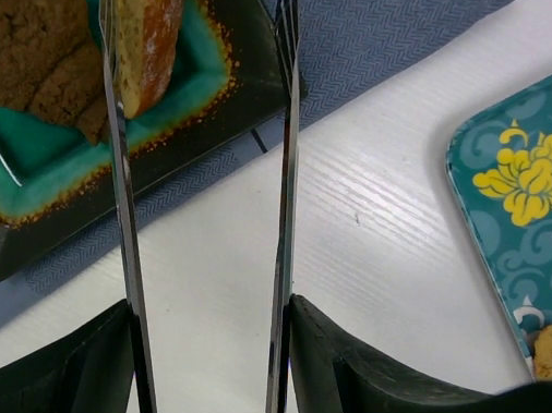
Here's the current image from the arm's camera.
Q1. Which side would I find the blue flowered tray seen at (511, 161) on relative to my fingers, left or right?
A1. right

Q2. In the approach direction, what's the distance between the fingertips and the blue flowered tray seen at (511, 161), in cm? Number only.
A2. 10.5

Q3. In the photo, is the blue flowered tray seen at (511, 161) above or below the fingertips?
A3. above

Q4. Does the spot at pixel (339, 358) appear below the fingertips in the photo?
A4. yes

